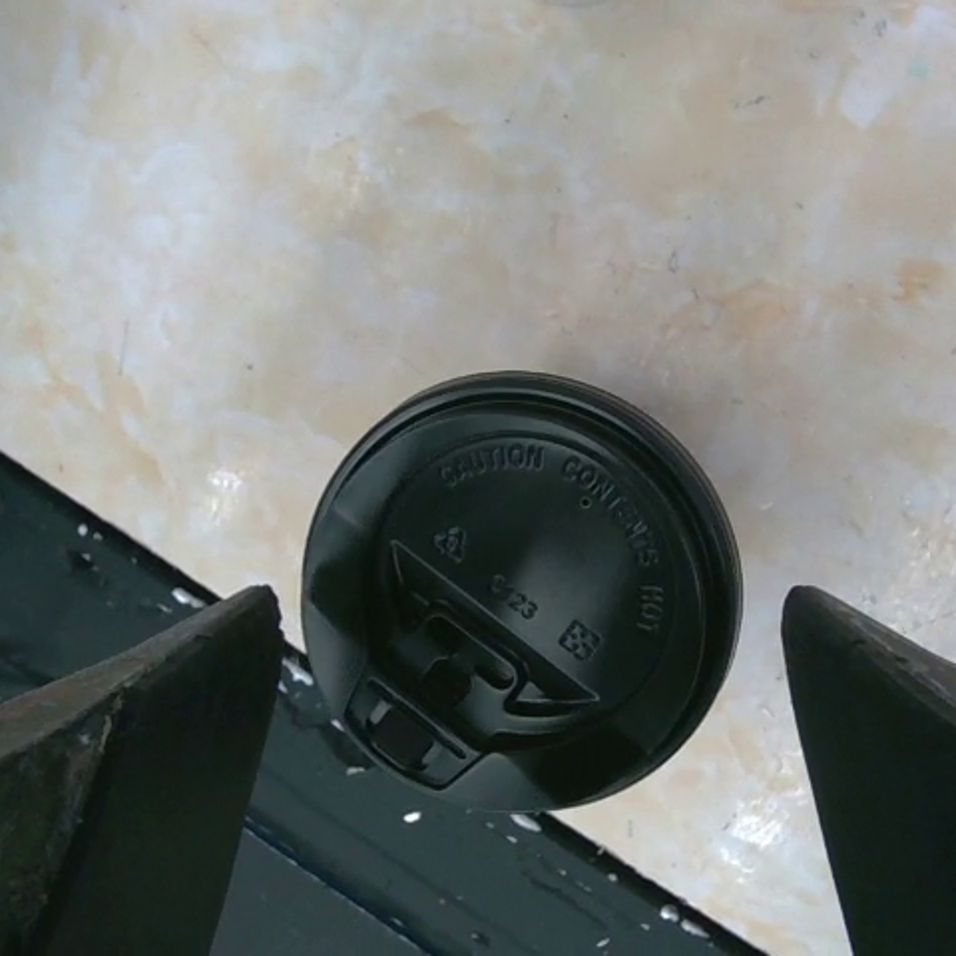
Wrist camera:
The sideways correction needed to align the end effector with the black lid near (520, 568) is 0.1 in to the left.
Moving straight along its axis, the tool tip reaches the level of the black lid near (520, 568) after 0.5 in.
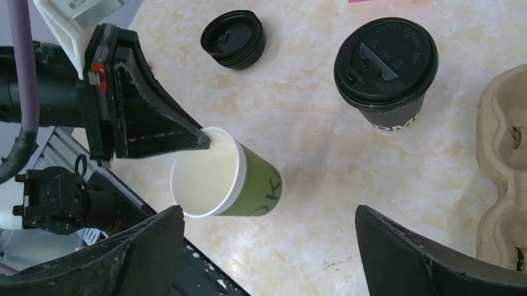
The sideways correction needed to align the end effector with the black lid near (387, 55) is 4.0 in to the right.
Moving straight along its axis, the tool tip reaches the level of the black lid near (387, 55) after 6.6 in.
